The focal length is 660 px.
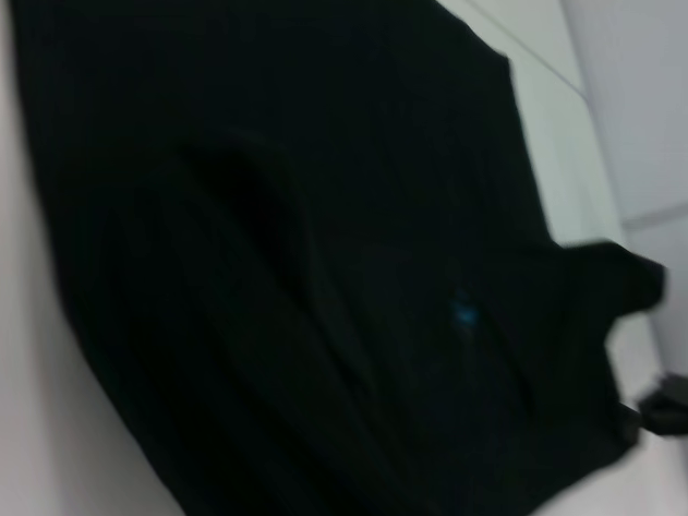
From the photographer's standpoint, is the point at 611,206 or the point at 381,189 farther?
the point at 611,206

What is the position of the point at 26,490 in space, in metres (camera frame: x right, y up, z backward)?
(-0.086, -0.063, -0.180)

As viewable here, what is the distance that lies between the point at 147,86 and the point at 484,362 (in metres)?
0.277

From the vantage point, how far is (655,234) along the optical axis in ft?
2.951

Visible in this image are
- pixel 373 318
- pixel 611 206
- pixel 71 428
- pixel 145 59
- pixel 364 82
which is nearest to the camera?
pixel 71 428

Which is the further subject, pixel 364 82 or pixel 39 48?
pixel 364 82

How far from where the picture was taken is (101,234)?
21.9 centimetres

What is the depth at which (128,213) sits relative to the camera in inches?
8.98

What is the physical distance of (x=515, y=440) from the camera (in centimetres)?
43.7

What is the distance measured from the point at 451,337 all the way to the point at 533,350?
0.397 ft

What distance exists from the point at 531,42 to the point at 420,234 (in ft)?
1.644

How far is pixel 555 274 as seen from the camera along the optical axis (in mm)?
573

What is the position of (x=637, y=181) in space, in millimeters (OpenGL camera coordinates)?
(398, 104, -916)

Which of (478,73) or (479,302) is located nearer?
(479,302)

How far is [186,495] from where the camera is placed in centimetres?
22.4

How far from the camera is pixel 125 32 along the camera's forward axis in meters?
0.261

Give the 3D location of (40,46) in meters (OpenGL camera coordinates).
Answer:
(-0.102, 0.071, -0.225)

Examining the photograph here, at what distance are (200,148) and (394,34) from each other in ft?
0.861

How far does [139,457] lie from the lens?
0.694 ft

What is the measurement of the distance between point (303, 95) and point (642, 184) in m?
0.698

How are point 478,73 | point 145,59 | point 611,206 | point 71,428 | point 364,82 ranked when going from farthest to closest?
point 611,206, point 478,73, point 364,82, point 145,59, point 71,428

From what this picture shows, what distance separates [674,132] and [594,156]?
0.101m

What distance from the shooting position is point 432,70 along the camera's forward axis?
0.520 metres
